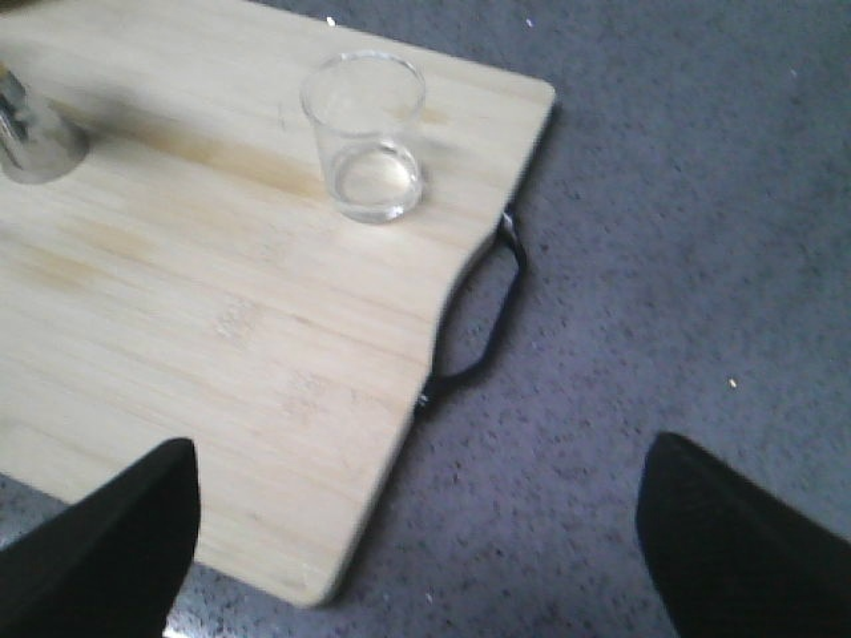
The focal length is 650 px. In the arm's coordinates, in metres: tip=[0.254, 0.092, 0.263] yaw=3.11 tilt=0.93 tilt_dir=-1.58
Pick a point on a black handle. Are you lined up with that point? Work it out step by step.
Black handle: pixel (442, 384)
Going straight down, the gripper lands at: (447, 605)
Offset right in the image ≈ 0.002 m
Offset up in the image ≈ 0.079 m
Image right, in the arm's axes = (cos(yaw), sin(yaw)) = (cos(3.11), sin(3.11)) = (-1.000, 0.032)
Image up, in the arm's axes = (-sin(yaw), cos(yaw)) = (-0.032, -1.000)
Move = offset right × image right + offset up × image up = 0.002 × (-1.000, 0.032) + 0.079 × (-0.032, -1.000) = (-0.005, -0.079) m
Target = tip + move = (0.254, 0.092) + (-0.005, -0.079) = (0.249, 0.013) m
Distance to move = √((-0.005)² + (-0.079)²) = 0.079 m
Lined up (within 0.02 m)? 0.079 ≥ 0.02, so no
